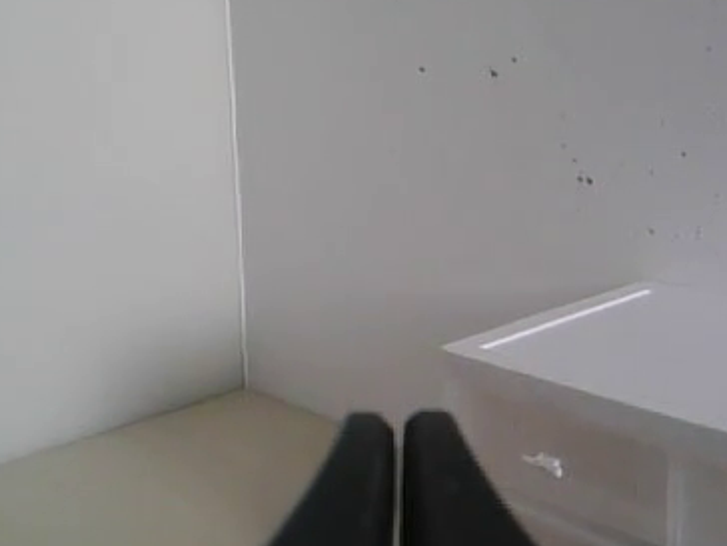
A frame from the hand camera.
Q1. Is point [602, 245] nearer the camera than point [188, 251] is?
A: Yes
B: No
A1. A

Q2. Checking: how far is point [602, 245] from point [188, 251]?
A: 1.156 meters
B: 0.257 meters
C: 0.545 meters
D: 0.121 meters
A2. C

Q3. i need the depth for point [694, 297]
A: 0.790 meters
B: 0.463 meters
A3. A

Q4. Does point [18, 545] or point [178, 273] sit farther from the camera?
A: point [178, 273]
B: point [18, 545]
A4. A

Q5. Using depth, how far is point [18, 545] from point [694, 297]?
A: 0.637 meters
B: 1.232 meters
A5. A

